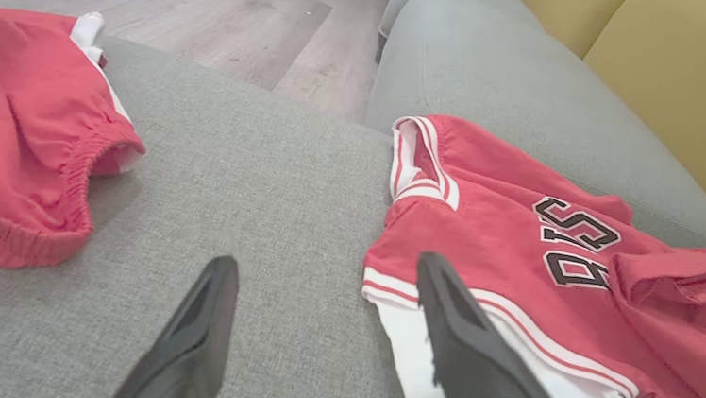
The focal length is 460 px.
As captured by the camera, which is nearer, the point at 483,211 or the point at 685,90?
the point at 483,211

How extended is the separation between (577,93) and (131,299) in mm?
944

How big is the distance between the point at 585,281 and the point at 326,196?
171mm

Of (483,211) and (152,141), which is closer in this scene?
(152,141)

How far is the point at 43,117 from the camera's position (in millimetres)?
226

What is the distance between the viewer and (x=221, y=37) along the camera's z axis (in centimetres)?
149.4

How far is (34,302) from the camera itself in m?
0.18

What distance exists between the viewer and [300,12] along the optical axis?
204.9 centimetres

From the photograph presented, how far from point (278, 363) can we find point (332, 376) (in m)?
0.03

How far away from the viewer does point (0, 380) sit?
0.15 metres

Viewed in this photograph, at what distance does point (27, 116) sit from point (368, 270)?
0.629ft

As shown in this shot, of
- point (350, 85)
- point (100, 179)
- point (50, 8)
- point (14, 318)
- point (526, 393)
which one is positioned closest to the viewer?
point (526, 393)

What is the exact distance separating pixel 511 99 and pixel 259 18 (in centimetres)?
132.0

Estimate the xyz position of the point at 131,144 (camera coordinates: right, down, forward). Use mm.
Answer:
(-116, -29, 237)

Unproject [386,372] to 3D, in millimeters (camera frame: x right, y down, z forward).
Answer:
(16, 81, 212)

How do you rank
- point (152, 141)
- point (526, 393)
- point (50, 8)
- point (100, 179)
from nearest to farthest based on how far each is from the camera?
point (526, 393)
point (100, 179)
point (152, 141)
point (50, 8)

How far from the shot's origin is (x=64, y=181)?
20.6 centimetres

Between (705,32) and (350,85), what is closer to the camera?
(705,32)

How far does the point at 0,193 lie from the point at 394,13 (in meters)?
1.71

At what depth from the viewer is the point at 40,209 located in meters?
0.20

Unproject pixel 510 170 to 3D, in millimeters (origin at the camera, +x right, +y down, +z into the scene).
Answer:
(131, -23, 397)

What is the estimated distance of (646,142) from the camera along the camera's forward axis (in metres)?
0.85

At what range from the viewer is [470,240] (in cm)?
27.6
